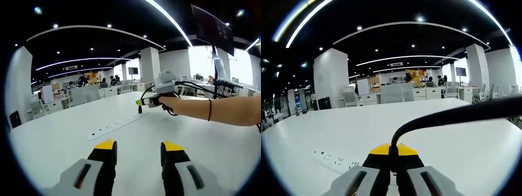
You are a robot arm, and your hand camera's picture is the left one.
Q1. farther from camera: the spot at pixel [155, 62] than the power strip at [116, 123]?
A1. yes

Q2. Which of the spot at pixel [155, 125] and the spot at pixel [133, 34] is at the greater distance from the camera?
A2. The spot at pixel [133, 34] is further away.

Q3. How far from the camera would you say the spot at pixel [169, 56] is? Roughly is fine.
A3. Depth: 4.4 m.

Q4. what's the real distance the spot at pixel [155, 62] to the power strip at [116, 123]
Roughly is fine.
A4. It comes to 4.3 m.

